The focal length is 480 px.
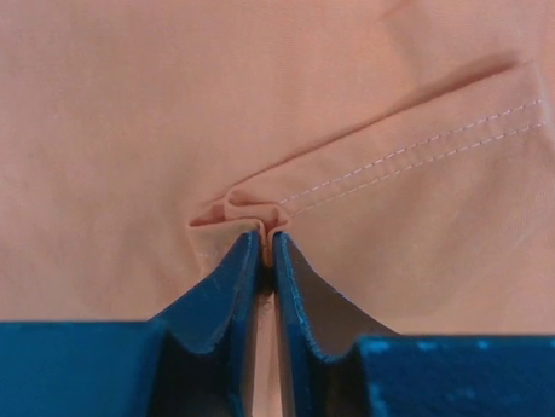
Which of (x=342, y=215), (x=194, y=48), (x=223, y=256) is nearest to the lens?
(x=223, y=256)

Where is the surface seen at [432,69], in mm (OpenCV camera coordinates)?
(50, -45, 152)

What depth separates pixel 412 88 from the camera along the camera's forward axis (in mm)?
153

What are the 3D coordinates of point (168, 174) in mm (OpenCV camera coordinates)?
(-35, -11, 154)

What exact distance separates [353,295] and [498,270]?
10.1cm

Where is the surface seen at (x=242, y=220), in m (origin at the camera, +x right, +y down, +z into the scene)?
(-0.012, 0.004, 0.157)

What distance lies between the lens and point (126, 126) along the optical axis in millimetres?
147

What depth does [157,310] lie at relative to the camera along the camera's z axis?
0.09 meters

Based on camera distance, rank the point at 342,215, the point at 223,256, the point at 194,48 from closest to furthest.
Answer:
1. the point at 223,256
2. the point at 194,48
3. the point at 342,215

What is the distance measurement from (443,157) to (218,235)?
79 mm

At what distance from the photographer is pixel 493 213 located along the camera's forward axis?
163mm

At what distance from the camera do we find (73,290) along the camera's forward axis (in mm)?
164

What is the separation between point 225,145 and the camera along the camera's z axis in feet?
0.50

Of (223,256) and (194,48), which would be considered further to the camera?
(194,48)

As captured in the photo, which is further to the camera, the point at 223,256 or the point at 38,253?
the point at 38,253

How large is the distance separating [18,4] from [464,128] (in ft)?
0.46

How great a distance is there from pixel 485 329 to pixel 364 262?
5.7 cm

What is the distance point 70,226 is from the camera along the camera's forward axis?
156 millimetres

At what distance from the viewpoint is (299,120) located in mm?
152

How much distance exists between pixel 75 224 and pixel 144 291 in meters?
0.03

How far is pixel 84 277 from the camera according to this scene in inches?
6.41

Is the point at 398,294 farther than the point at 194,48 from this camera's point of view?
Yes
